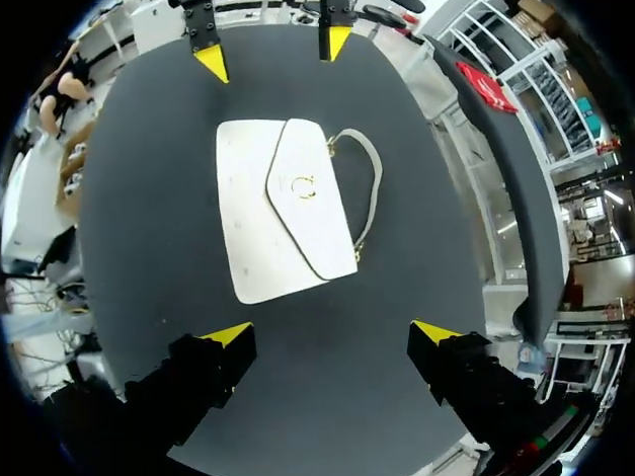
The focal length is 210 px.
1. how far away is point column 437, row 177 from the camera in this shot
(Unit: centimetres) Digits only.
35.8
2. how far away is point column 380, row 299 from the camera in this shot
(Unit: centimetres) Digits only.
28.2
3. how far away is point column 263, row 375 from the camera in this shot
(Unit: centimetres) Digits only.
22.5
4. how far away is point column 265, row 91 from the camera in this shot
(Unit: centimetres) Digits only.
29.5
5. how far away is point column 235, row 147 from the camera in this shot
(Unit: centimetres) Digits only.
20.5
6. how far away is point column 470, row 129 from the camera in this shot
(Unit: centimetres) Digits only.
175.3
